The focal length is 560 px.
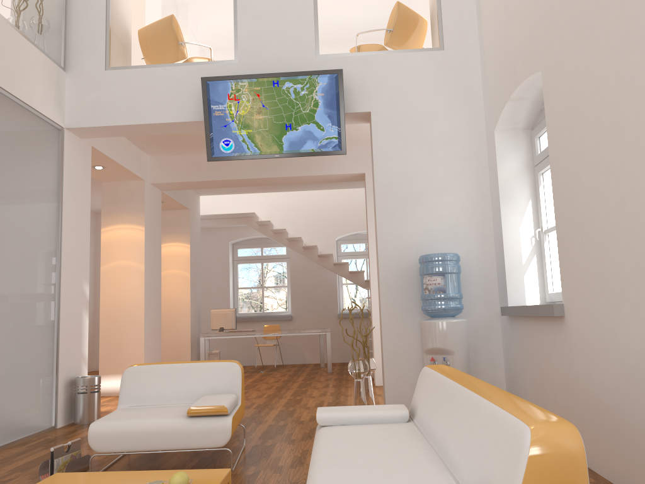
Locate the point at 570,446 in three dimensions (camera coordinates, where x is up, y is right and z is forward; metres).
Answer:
(-0.56, 0.67, 1.52)

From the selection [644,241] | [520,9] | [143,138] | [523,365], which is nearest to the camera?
[644,241]

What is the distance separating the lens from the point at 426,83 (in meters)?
5.62

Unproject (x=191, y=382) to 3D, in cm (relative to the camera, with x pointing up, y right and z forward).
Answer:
(-106, -99, 422)

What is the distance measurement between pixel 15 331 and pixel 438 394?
3.80 metres

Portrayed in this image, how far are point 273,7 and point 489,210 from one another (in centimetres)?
304

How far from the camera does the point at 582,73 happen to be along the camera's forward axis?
3.25 metres

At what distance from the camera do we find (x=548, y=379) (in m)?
4.05

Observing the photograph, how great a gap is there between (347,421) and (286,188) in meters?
7.70

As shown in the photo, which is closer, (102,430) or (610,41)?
(610,41)

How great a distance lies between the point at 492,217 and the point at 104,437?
3847 millimetres

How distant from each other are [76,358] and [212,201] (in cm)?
672

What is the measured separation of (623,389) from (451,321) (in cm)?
199

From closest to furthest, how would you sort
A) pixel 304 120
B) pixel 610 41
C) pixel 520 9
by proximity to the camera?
pixel 610 41
pixel 520 9
pixel 304 120

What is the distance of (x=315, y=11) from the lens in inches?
228

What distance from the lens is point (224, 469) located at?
10.1 ft

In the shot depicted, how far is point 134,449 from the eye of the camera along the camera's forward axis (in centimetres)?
354

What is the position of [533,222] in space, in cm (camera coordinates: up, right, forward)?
(18, 192, 508)

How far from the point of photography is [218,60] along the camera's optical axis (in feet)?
19.0

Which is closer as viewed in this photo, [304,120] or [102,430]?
[102,430]

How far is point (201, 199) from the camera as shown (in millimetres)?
12190

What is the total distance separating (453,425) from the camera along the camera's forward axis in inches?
91.0

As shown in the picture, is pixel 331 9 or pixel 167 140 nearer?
pixel 331 9
